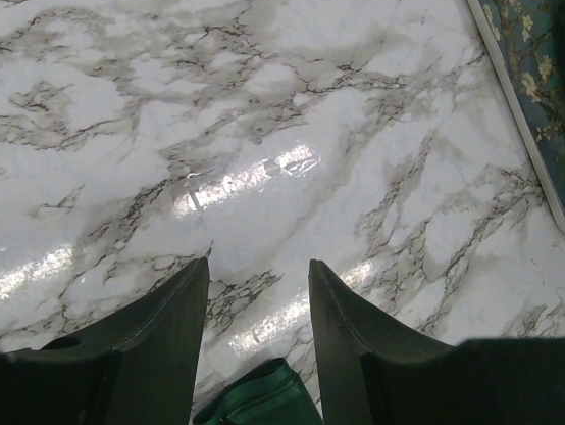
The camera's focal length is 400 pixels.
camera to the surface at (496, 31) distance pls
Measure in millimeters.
403 mm
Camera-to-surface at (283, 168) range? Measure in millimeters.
303 mm
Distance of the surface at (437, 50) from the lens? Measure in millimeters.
376 mm
